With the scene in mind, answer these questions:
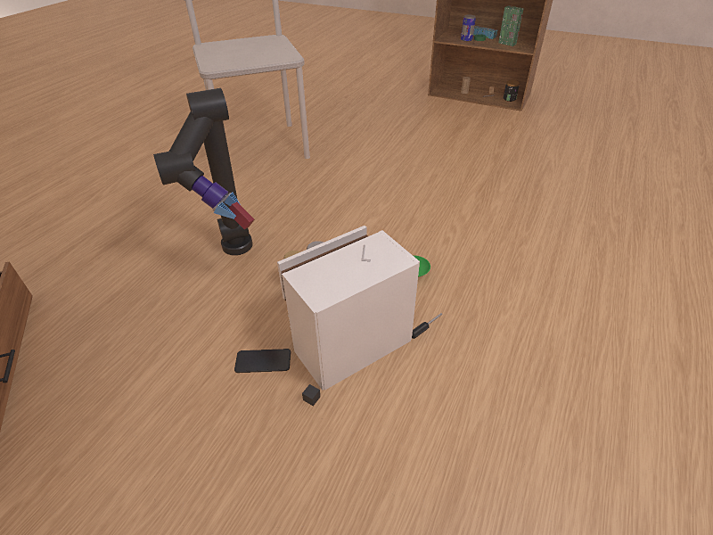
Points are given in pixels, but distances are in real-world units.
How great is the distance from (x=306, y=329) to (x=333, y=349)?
3.57 inches

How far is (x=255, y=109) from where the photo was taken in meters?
2.72

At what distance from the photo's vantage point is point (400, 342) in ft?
4.57

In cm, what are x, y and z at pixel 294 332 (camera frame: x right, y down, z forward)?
(-17.4, 18.1, 130.6)

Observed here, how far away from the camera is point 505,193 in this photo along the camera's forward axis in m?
2.02

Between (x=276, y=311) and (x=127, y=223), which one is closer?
(x=276, y=311)

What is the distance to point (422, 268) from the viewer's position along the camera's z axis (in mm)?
1660

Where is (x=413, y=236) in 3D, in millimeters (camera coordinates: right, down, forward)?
(223, -119, 1804)

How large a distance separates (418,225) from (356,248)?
66.1 cm

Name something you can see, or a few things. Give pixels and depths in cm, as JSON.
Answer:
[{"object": "block", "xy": [241, 216], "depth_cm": 133.5}, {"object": "screwdriver", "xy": [422, 327], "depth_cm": 142.9}, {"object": "phone", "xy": [263, 360], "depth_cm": 136.4}, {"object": "cube", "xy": [311, 395], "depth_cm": 124.5}]

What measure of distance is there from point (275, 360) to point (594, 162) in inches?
70.21

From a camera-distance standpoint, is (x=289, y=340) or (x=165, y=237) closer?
(x=289, y=340)

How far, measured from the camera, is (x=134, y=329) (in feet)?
4.83

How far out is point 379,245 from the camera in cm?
126.6

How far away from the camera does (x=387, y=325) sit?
129.4 cm

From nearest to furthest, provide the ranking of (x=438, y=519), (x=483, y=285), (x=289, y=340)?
(x=438, y=519), (x=289, y=340), (x=483, y=285)

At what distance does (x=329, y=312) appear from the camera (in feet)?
3.64

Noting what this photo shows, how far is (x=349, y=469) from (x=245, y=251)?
91.0 cm
